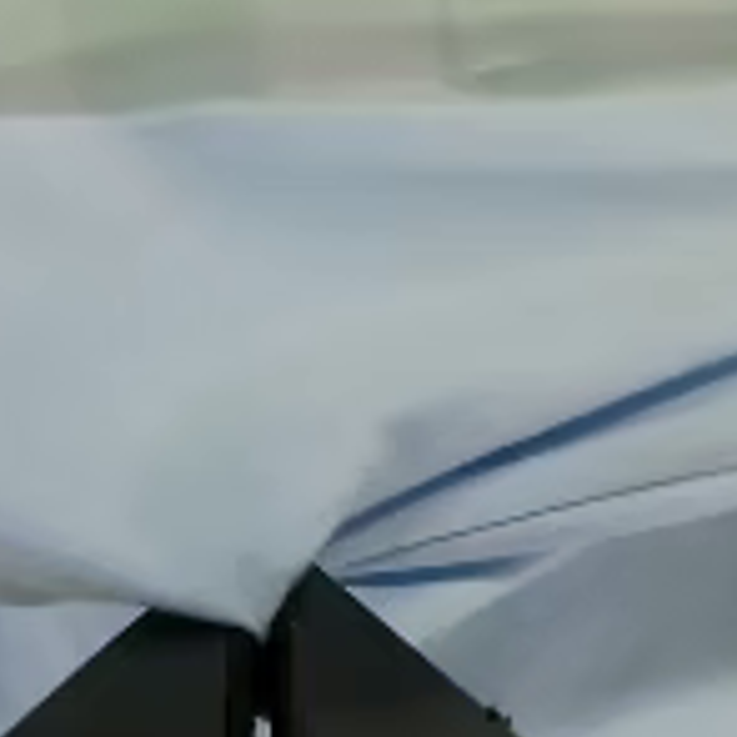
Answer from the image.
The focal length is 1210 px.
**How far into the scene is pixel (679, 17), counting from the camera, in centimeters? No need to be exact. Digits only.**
28

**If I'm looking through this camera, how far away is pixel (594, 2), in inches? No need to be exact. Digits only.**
11

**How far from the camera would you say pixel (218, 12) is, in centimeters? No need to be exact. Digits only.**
25

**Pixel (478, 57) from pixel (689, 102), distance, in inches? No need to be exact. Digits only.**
2

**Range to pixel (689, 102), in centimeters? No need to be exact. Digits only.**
28

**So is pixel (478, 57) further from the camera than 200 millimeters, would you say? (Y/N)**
Y

